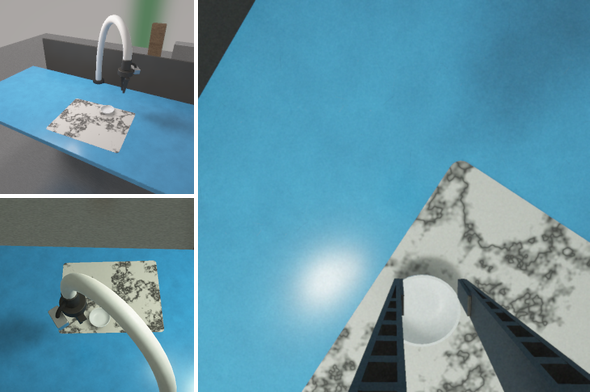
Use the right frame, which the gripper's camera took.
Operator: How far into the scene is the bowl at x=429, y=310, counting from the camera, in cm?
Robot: 25.5 centimeters.
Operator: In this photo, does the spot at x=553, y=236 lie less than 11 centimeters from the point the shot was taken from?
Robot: No.
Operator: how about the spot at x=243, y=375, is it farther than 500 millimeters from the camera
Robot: No.
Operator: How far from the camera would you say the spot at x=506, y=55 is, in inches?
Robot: 8.9 inches.
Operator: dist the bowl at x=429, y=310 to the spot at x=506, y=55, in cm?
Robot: 29.1 centimeters.
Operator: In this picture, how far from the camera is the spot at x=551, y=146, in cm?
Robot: 23.6 centimeters.
